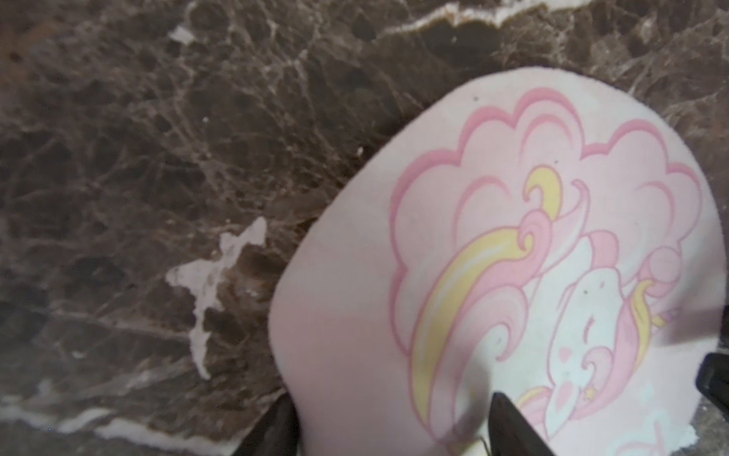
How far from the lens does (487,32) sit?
0.087 m

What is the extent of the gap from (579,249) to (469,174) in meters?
0.045

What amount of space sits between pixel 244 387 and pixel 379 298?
1.78 inches

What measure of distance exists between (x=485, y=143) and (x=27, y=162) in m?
0.107

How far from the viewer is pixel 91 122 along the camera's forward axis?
0.079m

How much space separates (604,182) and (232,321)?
0.117 metres

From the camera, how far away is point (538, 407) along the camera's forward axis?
0.110 meters

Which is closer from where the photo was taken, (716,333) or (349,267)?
(349,267)

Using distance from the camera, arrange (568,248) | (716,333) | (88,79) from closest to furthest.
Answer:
1. (88,79)
2. (568,248)
3. (716,333)

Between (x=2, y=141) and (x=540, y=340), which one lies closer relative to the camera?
(x=2, y=141)

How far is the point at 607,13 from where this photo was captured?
91 mm

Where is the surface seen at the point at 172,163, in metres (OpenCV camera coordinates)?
(-0.045, -0.014, 0.083)

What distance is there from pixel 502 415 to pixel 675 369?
9.4 centimetres

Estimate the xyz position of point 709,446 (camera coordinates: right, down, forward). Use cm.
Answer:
(15.7, 9.3, 13.8)

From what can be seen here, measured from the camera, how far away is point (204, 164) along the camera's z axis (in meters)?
0.084

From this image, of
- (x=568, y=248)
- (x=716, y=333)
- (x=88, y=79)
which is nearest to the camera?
(x=88, y=79)

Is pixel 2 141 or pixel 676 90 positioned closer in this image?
pixel 2 141

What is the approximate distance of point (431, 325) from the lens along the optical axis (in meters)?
0.094

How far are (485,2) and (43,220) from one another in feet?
0.390

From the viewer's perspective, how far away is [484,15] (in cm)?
8.6

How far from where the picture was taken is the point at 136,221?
3.31 inches

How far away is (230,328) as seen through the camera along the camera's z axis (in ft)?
0.305

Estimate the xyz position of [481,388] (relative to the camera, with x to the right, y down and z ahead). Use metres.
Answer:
(0.037, 0.047, 0.102)
